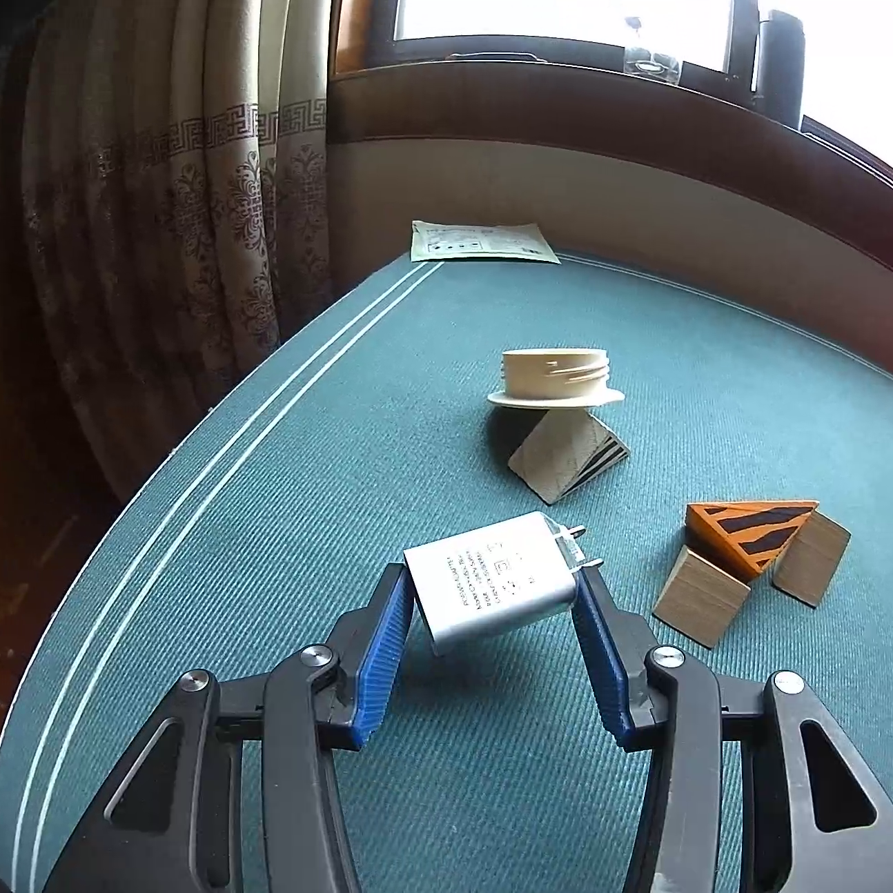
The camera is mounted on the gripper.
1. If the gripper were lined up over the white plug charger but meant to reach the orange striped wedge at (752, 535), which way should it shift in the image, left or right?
right
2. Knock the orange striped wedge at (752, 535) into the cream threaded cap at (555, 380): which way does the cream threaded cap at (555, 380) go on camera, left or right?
left
